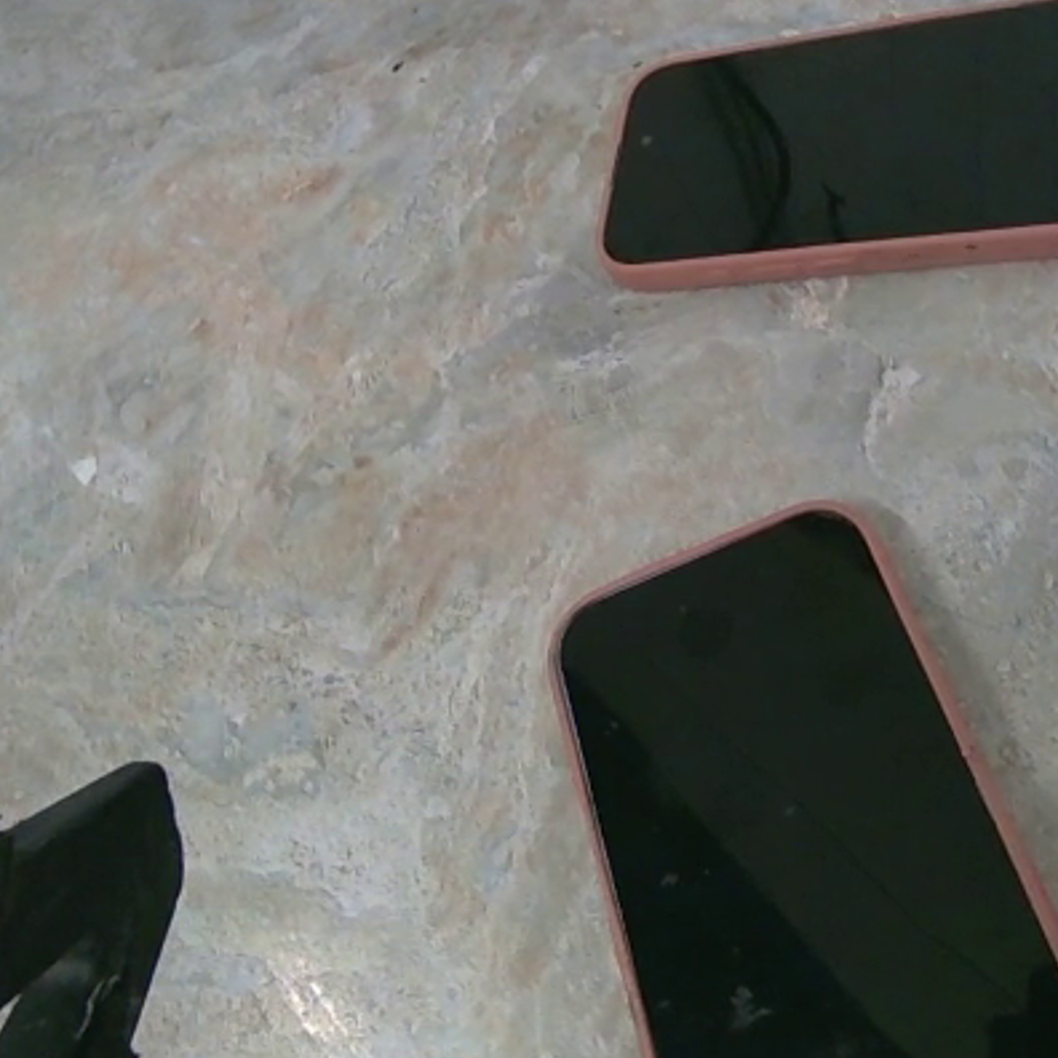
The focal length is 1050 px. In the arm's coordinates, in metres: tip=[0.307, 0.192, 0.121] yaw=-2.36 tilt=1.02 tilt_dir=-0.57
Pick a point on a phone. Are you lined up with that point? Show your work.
Phone: at (834, 909)
Spot straight below the gripper: (887, 922)
Offset right in the image ≈ -0.009 m
Offset up in the image ≈ 0.002 m
Image right, in the arm's axes = (cos(yaw), sin(yaw)) = (cos(-2.36), sin(-2.36)) = (-0.710, -0.704)
Image up, in the arm's axes = (-sin(yaw), cos(yaw)) = (0.704, -0.710)
Move = offset right × image right + offset up × image up = -0.009 × (-0.710, -0.704) + 0.002 × (0.704, -0.710) = (0.008, 0.005) m
Target = tip + move = (0.307, 0.192) + (0.008, 0.005) = (0.315, 0.197) m
Distance to move = √(0.008² + 0.005²) = 0.009 m
Lined up (within 0.02 m)? 0.009 < 0.02, so yes
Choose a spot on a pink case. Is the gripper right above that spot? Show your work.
Pink case: at (834, 508)
Spot straight below the gripper: (887, 922)
Offset right in the image ≈ -0.003 m
Offset up in the image ≈ 0.078 m
Image right, in the arm's axes = (cos(yaw), sin(yaw)) = (cos(-2.36), sin(-2.36)) = (-0.710, -0.704)
Image up, in the arm's axes = (-sin(yaw), cos(yaw)) = (0.704, -0.710)
Move = offset right × image right + offset up × image up = -0.003 × (-0.710, -0.704) + 0.078 × (0.704, -0.710) = (0.057, -0.053) m
Target = tip + move = (0.307, 0.192) + (0.057, -0.053) = (0.364, 0.139) m
Distance to move = √(0.057² + (-0.053)²) = 0.078 m
Lined up (within 0.02 m)? 0.078 ≥ 0.02, so no
